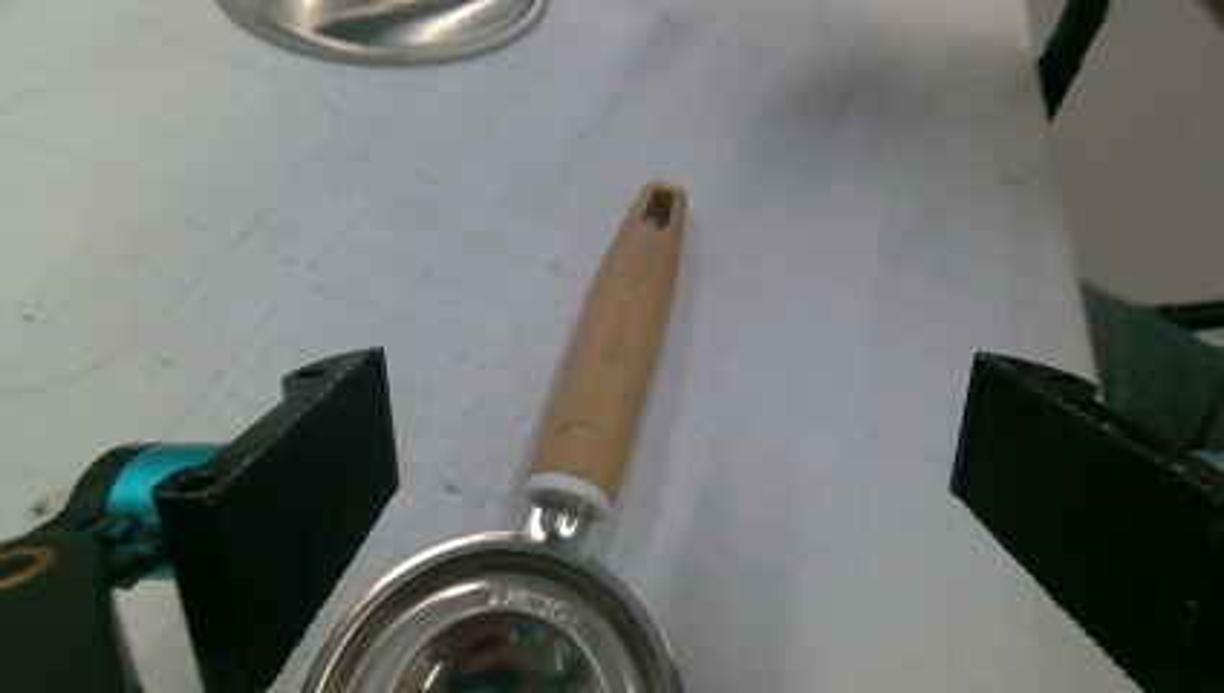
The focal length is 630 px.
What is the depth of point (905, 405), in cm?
19.2
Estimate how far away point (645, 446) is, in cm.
17.2
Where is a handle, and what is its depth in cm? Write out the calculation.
Pixel: (616, 359)
Endpoints: (577, 322), (660, 349)
Size in pixels = √((660 - 577)² + (349 - 322)²) = 87 px
Real size ≈ 2.4 cm
Depth = focal length · real size / size in pixels = 630 · 2.4 / 87 = 17.4 cm
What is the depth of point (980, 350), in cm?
21.1
